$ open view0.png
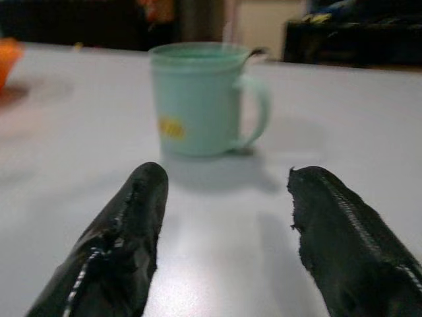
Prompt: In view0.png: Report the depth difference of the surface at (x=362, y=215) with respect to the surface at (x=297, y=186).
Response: about -2.8 cm

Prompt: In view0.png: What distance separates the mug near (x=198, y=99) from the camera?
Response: about 20.5 cm

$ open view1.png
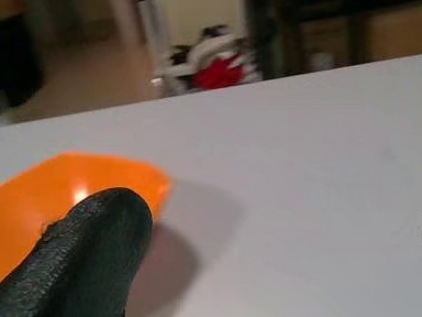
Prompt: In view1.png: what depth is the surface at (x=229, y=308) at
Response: about 29.7 cm

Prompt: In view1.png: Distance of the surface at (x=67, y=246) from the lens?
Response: about 7.2 cm

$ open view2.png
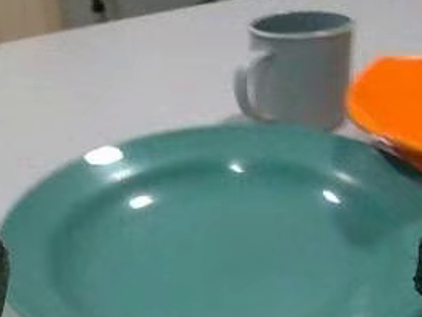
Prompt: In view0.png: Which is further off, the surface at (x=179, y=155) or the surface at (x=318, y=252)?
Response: the surface at (x=179, y=155)

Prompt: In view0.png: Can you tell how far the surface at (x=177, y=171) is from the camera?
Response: about 21.8 cm

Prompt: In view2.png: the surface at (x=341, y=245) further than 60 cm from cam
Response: no

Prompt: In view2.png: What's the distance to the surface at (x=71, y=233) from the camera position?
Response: about 34.3 cm

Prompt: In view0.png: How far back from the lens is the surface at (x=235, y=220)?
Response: about 17.2 cm

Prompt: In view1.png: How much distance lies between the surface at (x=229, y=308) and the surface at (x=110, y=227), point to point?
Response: about 23.5 cm

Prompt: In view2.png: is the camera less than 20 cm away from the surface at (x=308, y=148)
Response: no

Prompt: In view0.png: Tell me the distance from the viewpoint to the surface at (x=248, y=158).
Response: about 23.6 cm

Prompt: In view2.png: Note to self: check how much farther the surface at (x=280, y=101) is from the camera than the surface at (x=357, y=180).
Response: about 10.4 cm

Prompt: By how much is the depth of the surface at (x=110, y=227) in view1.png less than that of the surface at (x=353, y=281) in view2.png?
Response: 22.5 cm

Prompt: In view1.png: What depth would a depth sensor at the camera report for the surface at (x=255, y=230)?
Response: about 36.2 cm

